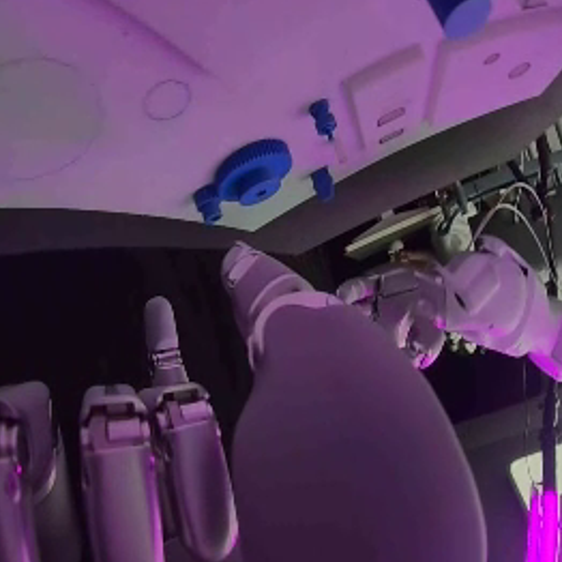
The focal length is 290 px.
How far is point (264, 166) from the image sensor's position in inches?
8.30

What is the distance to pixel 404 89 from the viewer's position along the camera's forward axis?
183 millimetres

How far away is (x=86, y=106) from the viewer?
0.332 feet

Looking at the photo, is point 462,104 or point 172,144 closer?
point 172,144

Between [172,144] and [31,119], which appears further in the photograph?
[172,144]

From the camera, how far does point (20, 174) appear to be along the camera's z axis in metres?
0.106

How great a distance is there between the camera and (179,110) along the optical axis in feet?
0.450

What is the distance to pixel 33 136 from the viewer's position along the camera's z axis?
94 mm

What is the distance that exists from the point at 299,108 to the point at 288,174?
94mm

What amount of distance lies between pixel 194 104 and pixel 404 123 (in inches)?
7.18

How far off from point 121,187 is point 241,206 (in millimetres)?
148

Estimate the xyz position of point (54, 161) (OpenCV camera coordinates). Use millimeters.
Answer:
(-110, -54, 115)

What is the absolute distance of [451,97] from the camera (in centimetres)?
21.2

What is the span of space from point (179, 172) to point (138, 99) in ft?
0.246

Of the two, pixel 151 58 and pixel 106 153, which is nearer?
pixel 151 58

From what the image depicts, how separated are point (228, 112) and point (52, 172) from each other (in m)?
0.099

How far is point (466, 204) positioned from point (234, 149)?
1385 millimetres

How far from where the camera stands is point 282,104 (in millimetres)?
173

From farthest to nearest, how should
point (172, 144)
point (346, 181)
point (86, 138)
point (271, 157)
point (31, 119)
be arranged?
point (346, 181) > point (271, 157) > point (172, 144) > point (86, 138) > point (31, 119)

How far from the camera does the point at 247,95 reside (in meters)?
0.151

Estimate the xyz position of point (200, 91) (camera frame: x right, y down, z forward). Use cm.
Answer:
(-3.7, -7.7, 13.2)

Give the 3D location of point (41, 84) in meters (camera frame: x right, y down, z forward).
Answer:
(-0.084, -0.065, 0.078)

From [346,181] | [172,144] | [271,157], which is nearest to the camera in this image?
[172,144]
